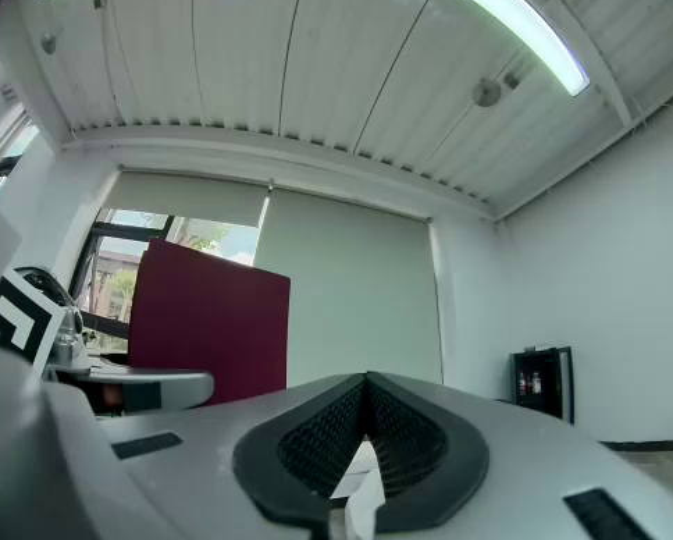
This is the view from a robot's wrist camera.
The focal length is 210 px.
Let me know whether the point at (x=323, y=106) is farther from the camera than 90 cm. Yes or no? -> Yes.
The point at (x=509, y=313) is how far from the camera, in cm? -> 189.2
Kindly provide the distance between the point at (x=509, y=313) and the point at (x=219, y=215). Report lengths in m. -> 3.180
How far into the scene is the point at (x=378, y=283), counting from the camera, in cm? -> 186.7
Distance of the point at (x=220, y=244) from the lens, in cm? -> 174.2
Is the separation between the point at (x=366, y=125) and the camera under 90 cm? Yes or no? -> No.
